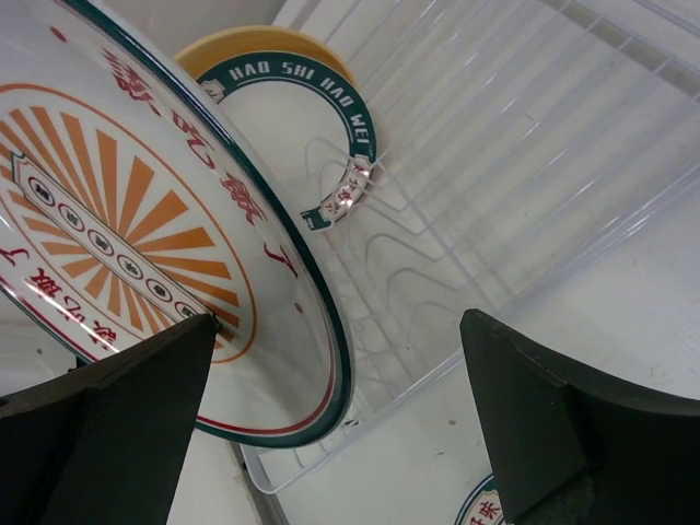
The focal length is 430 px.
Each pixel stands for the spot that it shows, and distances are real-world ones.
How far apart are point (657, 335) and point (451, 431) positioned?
15.9 cm

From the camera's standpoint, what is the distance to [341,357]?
0.386 ft

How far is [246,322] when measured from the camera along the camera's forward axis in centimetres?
14.0

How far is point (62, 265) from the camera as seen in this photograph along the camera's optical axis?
16.9cm

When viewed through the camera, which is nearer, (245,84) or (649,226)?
(649,226)

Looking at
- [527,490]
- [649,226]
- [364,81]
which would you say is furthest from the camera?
[364,81]

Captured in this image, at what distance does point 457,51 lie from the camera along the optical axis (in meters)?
0.395

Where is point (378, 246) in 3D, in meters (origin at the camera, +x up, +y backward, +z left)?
(0.018, -0.412, -0.025)

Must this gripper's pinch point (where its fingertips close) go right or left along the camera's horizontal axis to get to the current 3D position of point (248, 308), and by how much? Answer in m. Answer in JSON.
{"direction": "left", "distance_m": 0.027}

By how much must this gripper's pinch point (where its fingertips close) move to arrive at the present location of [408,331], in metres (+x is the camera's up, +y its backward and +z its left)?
(-0.038, -0.227, -0.054)

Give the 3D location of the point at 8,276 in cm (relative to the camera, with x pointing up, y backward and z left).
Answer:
(-0.4, -17.5, 14.1)

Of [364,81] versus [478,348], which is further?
[364,81]

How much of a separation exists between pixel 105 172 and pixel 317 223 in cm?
30.8

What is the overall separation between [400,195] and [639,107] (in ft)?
0.634

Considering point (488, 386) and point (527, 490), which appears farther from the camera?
point (488, 386)

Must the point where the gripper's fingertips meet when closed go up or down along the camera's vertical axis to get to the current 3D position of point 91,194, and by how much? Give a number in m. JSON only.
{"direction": "up", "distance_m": 0.042}

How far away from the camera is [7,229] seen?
0.538 feet

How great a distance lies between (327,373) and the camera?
0.128 m

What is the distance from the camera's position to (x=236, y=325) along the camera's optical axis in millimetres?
144

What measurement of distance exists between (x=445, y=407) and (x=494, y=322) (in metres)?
0.241

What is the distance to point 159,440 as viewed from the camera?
0.348ft

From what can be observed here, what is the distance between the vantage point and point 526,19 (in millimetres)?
359

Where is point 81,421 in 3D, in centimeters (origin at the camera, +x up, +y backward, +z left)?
(-2.8, -7.7, 4.9)

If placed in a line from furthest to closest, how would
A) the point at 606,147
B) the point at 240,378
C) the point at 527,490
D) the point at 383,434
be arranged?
the point at 383,434 > the point at 606,147 > the point at 240,378 > the point at 527,490

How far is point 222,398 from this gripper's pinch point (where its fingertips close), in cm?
6.0

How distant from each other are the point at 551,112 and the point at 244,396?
1.016 feet

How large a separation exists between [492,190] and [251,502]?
394 millimetres
